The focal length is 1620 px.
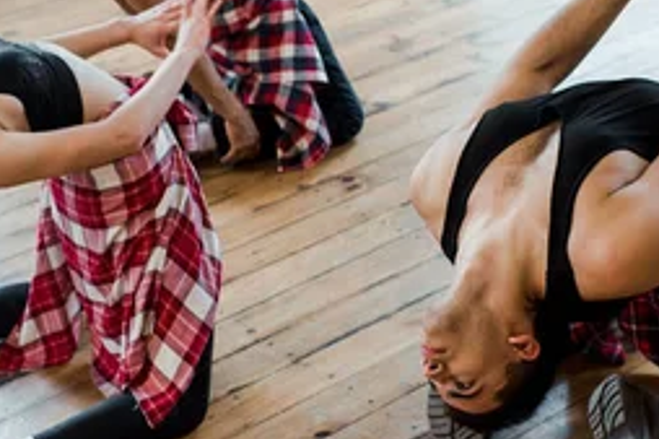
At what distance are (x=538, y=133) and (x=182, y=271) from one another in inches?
31.7

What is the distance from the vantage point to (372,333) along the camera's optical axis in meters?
3.28

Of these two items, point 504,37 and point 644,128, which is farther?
point 504,37

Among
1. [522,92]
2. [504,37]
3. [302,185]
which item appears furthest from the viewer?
[504,37]

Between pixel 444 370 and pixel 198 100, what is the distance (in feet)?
6.74

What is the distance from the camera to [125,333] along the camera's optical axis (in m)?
3.01

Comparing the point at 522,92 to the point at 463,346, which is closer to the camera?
the point at 463,346

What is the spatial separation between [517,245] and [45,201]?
1.18 meters

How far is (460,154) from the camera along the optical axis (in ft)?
8.40

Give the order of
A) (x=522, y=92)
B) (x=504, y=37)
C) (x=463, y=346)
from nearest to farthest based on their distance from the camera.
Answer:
(x=463, y=346), (x=522, y=92), (x=504, y=37)

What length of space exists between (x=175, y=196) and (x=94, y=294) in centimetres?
25

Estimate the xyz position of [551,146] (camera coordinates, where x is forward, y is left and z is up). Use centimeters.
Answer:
(247, -34, 11)

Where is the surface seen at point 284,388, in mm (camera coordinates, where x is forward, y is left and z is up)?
(3126, 88, -325)

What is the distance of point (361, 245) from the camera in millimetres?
3638

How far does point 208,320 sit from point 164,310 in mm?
83

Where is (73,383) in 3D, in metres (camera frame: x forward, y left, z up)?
(3.23, 0.51, -0.33)

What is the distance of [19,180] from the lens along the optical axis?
8.89 ft

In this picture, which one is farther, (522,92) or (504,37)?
(504,37)

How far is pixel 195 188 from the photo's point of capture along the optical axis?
123 inches

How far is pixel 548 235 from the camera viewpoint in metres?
2.34

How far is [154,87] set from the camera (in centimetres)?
278

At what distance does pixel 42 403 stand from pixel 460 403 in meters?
1.10

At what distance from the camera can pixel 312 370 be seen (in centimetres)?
318
